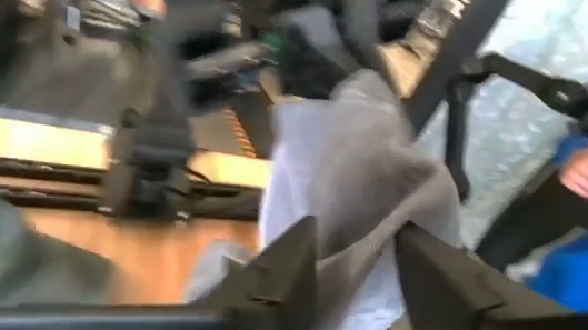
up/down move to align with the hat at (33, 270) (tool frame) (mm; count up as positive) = -175
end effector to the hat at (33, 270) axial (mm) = 229
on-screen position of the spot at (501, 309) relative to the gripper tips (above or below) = below
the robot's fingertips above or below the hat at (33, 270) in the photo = above
